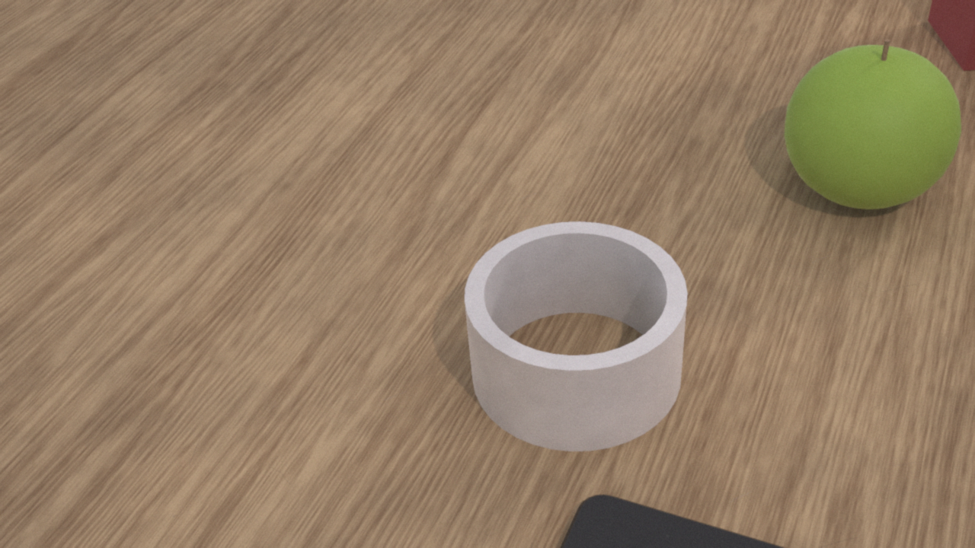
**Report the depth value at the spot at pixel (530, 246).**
The distance from the camera to the spot at pixel (530, 246) comes out to 49.6cm.

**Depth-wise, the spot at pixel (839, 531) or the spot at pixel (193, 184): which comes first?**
Checking the spot at pixel (839, 531) against the spot at pixel (193, 184), the one with less depth is the spot at pixel (839, 531).

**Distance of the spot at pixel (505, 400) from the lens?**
From where the picture was taken, the spot at pixel (505, 400) is about 46.3cm away.

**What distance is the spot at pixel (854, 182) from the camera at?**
From the look of it, the spot at pixel (854, 182) is 53.7cm from the camera.

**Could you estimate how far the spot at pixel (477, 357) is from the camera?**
The spot at pixel (477, 357) has a depth from the camera of 46.7cm.

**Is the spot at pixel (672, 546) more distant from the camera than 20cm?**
Yes.

